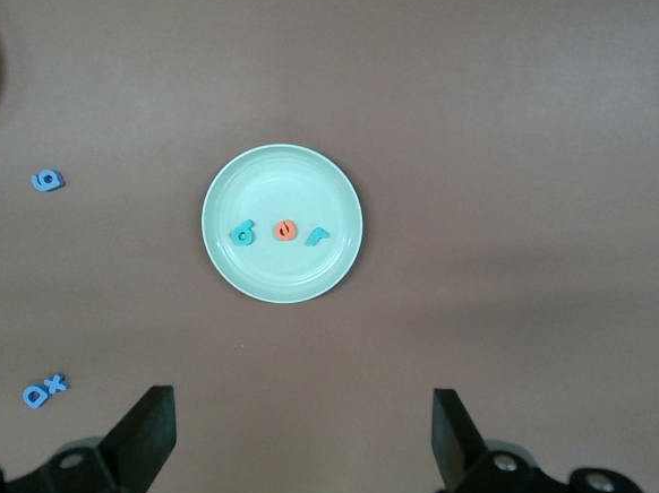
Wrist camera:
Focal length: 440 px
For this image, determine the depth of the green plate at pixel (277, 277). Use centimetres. 57.5 centimetres.
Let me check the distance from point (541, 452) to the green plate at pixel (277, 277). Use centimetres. Roughly 45.5 centimetres in a straight line.
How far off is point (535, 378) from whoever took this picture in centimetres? Its depth is about 60.2 centimetres.
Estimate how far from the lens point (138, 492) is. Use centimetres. It's 12.3 centimetres away.
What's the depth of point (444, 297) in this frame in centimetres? Looks like 58.3 centimetres.
